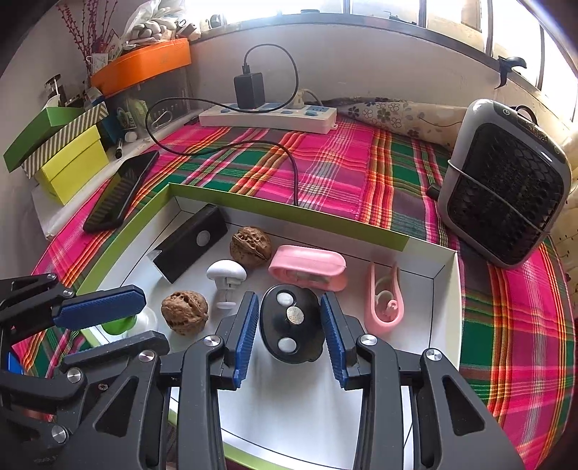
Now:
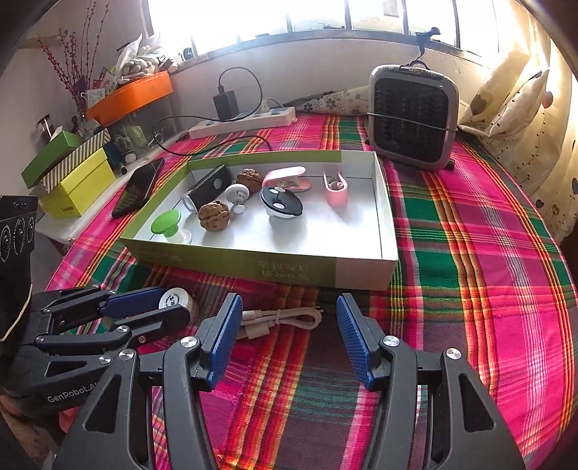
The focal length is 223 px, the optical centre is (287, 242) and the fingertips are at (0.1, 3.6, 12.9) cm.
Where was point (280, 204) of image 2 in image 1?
[290, 341]
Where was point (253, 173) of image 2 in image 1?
[258, 242]
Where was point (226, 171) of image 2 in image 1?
[220, 216]
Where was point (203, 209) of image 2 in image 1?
[164, 310]
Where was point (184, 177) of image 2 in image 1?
[163, 206]
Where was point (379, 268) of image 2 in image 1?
out of view
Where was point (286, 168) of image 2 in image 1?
[313, 250]
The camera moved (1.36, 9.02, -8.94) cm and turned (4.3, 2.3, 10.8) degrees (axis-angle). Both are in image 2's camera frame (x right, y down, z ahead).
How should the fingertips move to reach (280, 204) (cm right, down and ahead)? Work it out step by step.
Match in image 1: (290, 341)
Lens distortion: small
With the camera's turn undone = (290, 341) rotated by (-4.3, -2.3, -10.8) degrees = (302, 360)
Shift in y = 360 − 204 = 156 px
Pixels from centre = 360 − 242 = 118 px
Depth = (focal length × move down − pixels from centre × move ahead) / shift = (223 × 9.02 − 118 × (-8.94)) / 156 = (2011.46 − (-1054.92)) / 156 = 3066.38 / 156 = 19.7 cm
Right of the camera = (x − centre x) × depth / focal length = (280 − 287) × 19.7 / 223 = -0.6 cm
Down from the camera = (y − centre y) × depth / focal length = (204 − 242) × 19.7 / 223 = -3.4 cm
From the fingertips = (right, down, depth) − fingertips = (-0.6, -3.4, 19.7) − (0.1, 3.6, 12.9) = (-0.7, -7.0, 6.8) cm
Between the fingers? no
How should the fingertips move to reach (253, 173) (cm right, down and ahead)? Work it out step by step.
Match in image 1: (258, 242)
Lens distortion: small
With the camera's turn undone = (258, 242) rotated by (-4.3, -2.3, -10.8) degrees = (251, 265)
Shift in y = 265 − 173 = 92 px
Pixels from centre = 265 − 242 = 23 px
Depth = (focal length × move down − pixels from centre × move ahead) / shift = (223 × 9.02 − 23 × (-8.94)) / 92 = (2011.46 − (-205.62)) / 92 = 2217.08 / 92 = 24.1 cm
Right of the camera ≈ -3.8 cm
Down from the camera ≈ -7.8 cm
From the fingertips = (right, down, depth) − fingertips = (-3.8, -7.8, 24.1) − (0.1, 3.6, 12.9) = (-3.9, -11.4, 11.2) cm
Between the fingers? no
